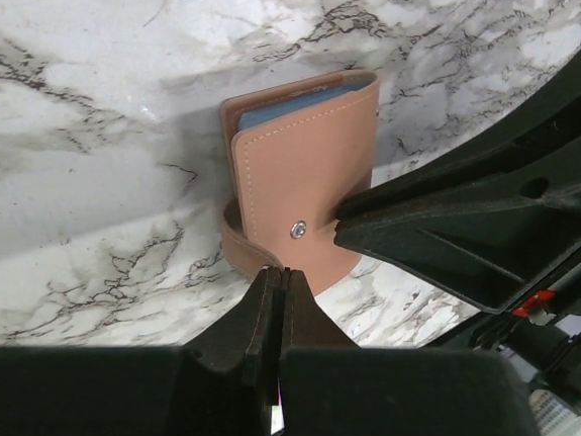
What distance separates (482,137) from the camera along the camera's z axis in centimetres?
16.5

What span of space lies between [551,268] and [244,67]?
0.141 meters

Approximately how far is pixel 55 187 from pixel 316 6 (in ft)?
0.388

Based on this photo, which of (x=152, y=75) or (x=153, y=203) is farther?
(x=153, y=203)

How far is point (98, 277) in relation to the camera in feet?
0.539

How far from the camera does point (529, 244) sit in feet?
0.516

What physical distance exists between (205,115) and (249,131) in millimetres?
28

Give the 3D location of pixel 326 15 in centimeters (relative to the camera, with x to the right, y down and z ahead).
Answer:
(1.5, -8.2, 16.1)

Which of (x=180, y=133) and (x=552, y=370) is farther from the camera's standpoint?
(x=552, y=370)

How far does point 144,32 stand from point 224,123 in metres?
0.042

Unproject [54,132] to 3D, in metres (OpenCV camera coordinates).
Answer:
(-0.076, -0.028, 0.130)

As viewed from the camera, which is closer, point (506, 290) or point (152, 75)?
point (152, 75)

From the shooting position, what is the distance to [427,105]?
0.727ft

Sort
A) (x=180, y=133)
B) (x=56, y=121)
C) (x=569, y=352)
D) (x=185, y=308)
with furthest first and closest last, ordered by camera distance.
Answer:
(x=569, y=352) → (x=185, y=308) → (x=180, y=133) → (x=56, y=121)

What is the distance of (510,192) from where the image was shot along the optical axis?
0.138 meters

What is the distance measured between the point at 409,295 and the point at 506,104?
0.164 meters

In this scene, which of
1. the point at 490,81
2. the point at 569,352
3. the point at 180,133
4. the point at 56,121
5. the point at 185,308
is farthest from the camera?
the point at 569,352

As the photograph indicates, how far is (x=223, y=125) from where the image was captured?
0.522 feet

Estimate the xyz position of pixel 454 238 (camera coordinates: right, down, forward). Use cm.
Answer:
(6.7, 0.8, 16.1)

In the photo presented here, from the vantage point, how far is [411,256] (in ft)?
0.567

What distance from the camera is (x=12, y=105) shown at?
12.0 centimetres

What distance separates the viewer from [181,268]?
0.185 m
